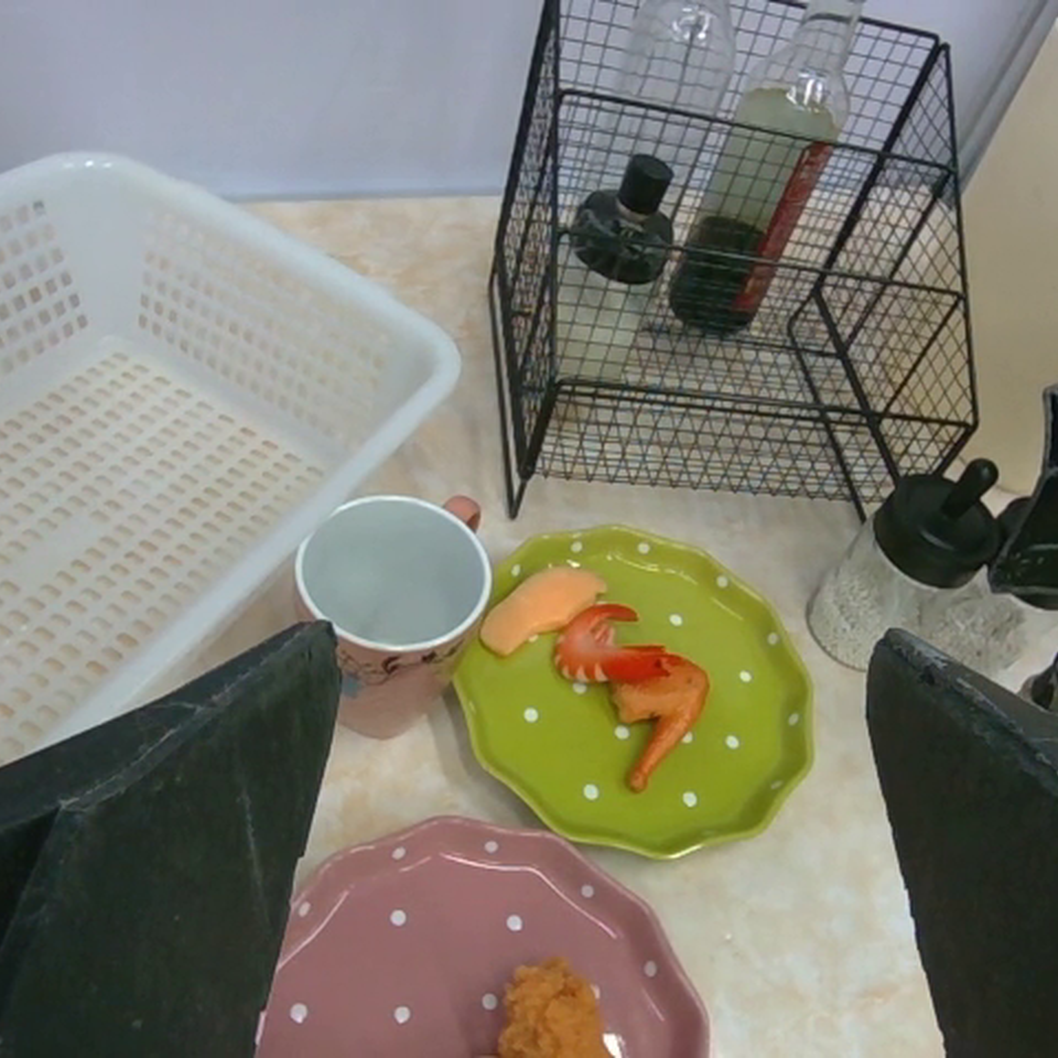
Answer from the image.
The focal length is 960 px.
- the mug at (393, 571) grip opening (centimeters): 7.5
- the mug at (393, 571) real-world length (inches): 4.4
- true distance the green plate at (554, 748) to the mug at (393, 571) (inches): 4.7
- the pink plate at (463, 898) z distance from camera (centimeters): 41.5
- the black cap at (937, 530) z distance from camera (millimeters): 490
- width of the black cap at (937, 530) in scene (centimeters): 6.4
